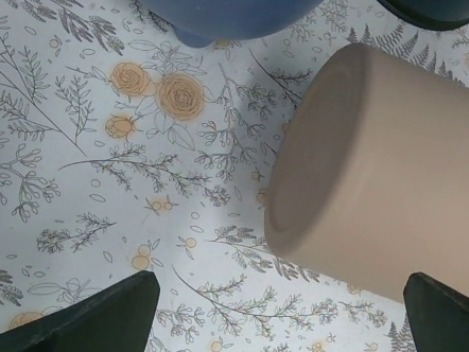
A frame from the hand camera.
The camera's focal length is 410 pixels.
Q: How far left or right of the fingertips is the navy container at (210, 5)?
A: 4.8 centimeters left
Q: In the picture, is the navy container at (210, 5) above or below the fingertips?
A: above
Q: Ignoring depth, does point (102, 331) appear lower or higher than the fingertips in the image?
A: lower
